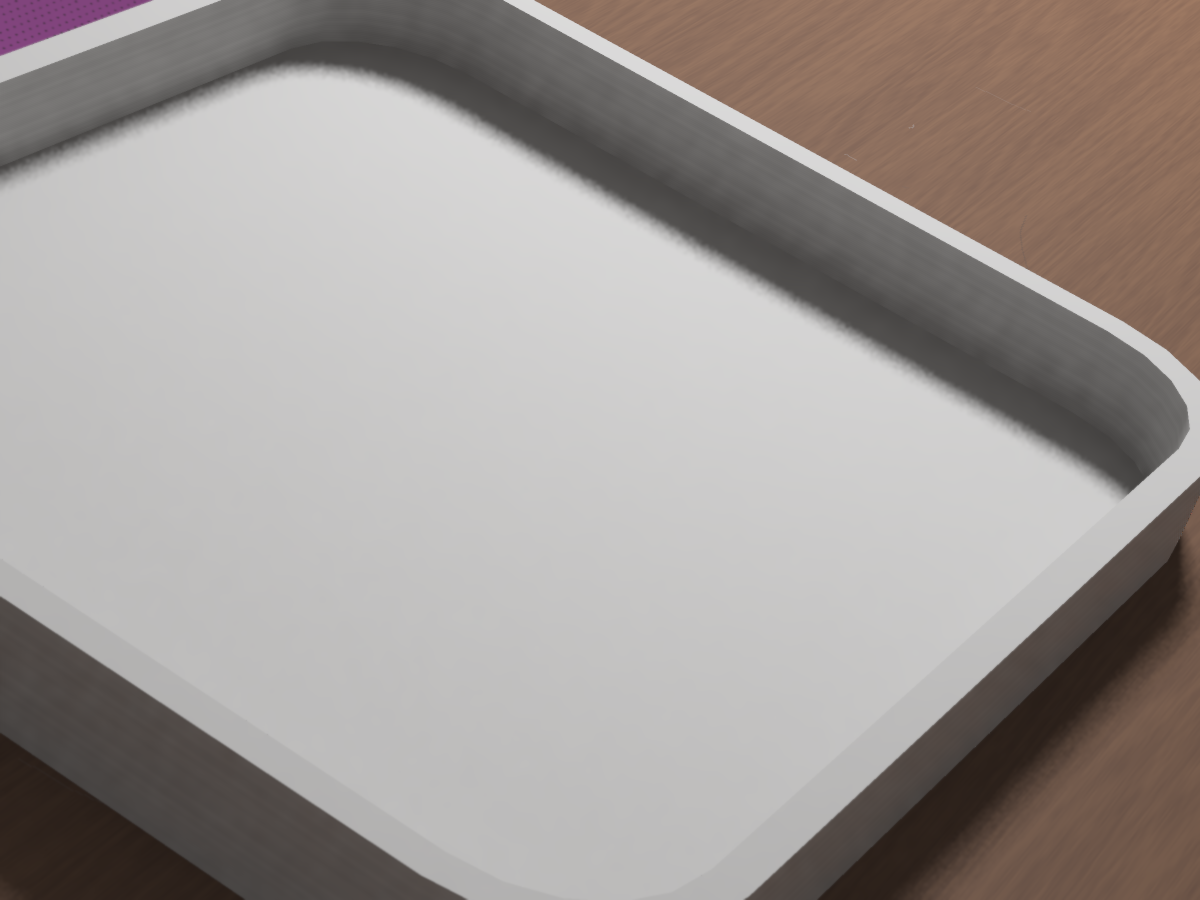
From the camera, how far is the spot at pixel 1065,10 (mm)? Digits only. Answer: 873
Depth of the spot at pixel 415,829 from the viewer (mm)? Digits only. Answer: 511
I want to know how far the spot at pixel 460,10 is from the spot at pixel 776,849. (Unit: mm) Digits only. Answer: 287
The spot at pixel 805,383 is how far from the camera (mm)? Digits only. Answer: 662
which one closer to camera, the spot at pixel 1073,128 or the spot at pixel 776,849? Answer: spot at pixel 776,849
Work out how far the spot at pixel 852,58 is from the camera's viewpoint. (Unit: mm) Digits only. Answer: 808
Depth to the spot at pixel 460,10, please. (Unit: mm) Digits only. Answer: 729
